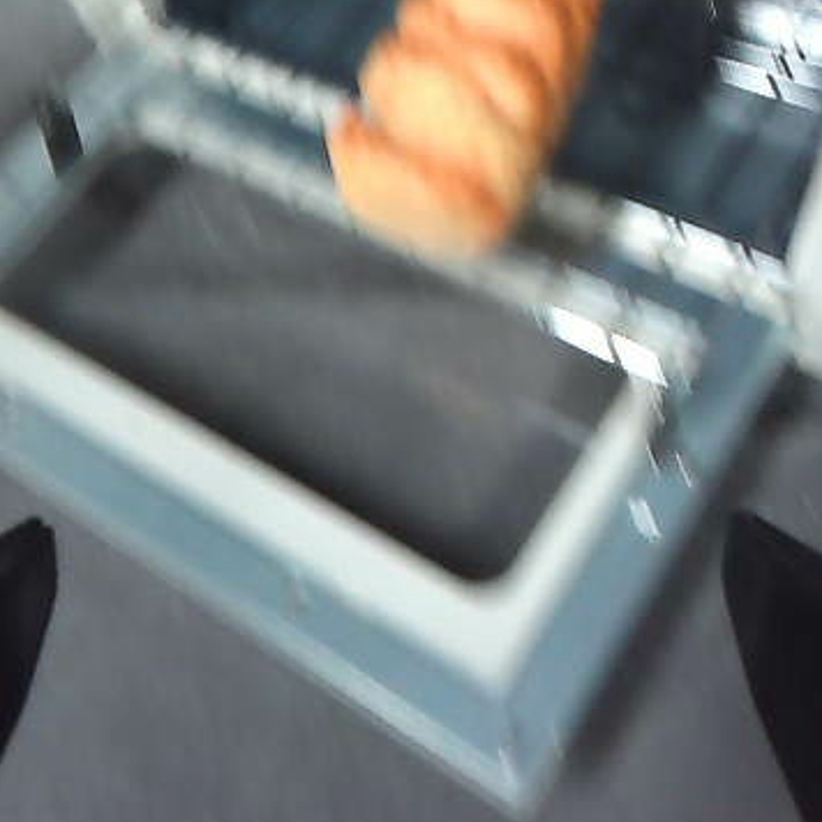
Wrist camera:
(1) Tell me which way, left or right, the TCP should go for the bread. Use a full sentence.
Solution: To grasp the bread, the jaws have to slide right.
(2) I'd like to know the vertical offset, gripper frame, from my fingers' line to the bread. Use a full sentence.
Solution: In the eye-in-hand camera, the up/down gap between the gripper's aim and the bread is 0.025 metres up.
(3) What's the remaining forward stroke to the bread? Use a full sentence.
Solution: Along the tool axis, the bread sits beyond the tool tip by 0.183 metres.
